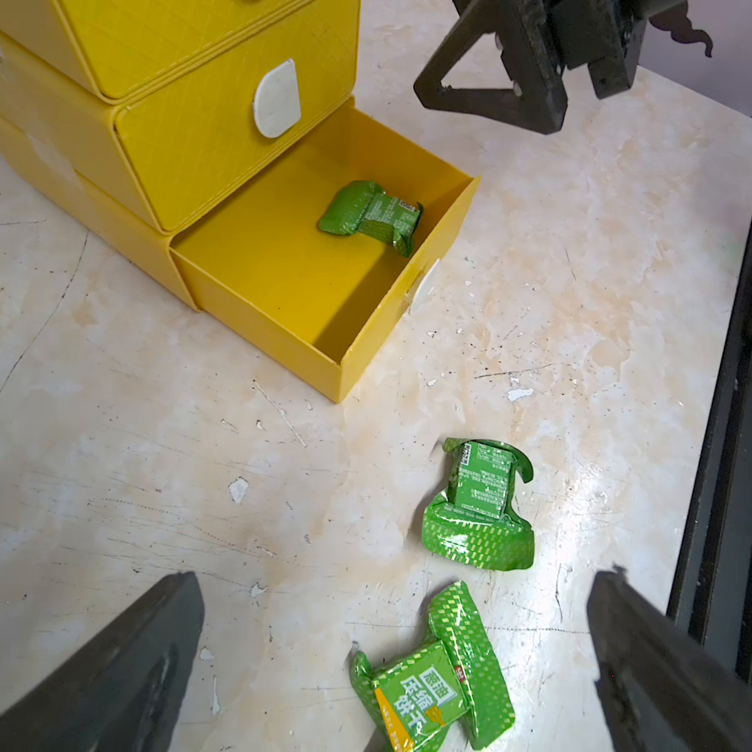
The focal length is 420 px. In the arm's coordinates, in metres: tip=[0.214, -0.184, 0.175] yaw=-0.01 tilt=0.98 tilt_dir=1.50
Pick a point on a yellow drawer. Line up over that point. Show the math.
Yellow drawer: at (306, 291)
Spot straight below the gripper: (358, 605)
Error right in the picture ≈ -0.045 m
Error up in the picture ≈ 0.203 m
Picture right, in the arm's axes = (cos(yaw), sin(yaw)) = (cos(-0.01), sin(-0.01)) = (1.000, -0.010)
Picture up, in the arm's axes = (-sin(yaw), cos(yaw)) = (0.010, 1.000)
Move = error right × picture right + error up × picture up = -0.045 × (1.000, -0.010) + 0.203 × (0.010, 1.000) = (-0.043, 0.203) m
New position = tip + move = (0.214, -0.184) + (-0.043, 0.203) = (0.171, 0.019) m
Distance to move = √((-0.043)² + 0.203²) = 0.208 m
Lined up to begin with (within 0.02 m)? 0.208 ≥ 0.02, so no
